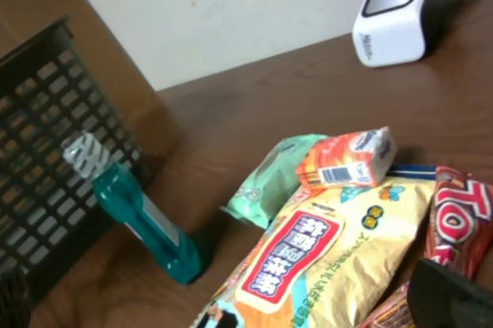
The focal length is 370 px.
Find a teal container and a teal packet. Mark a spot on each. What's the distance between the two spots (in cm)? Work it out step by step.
Teal container: pixel (122, 198), depth ≈ 32.4 cm
Teal packet: pixel (270, 185), depth ≈ 35.8 cm
Offset in the image plane ≈ 13.4 cm
Depth offset = 35.8 - 32.4 = 3.4 cm
Total distance = √(offset in the image plane² + depth offset²) = √(13.4² + 3.4²) = 13.8 cm
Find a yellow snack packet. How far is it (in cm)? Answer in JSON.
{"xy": [300, 291], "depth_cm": 24.2}
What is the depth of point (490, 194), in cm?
24.0
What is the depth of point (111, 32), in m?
1.032
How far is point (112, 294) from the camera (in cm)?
43.0
